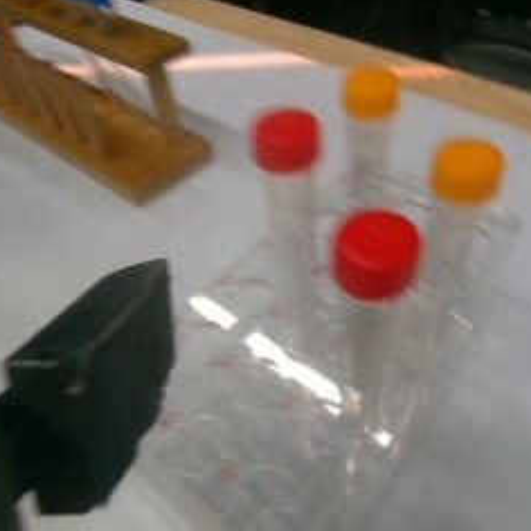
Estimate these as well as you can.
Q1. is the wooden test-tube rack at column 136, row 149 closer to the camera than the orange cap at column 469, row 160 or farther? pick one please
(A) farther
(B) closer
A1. (A)

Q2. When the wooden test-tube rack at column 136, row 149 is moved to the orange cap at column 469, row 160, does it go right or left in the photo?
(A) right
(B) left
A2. (A)

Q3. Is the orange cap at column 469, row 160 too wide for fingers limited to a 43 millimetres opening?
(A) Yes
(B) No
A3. (B)

